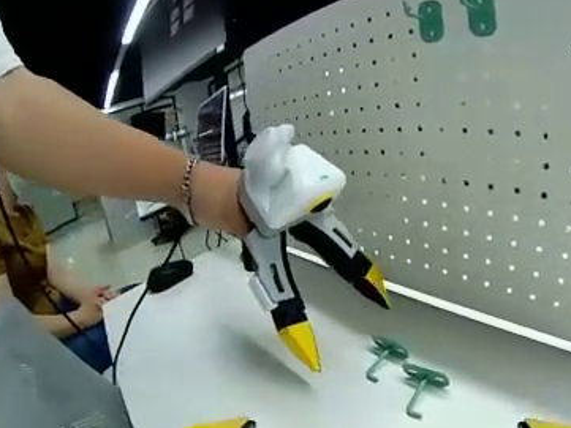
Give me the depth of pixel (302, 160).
26.6 cm
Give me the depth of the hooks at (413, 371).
25.2 cm
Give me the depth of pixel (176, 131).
512.4 cm
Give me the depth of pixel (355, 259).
32.9 cm
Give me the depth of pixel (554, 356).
21.9 cm
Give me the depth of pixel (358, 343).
32.7 cm
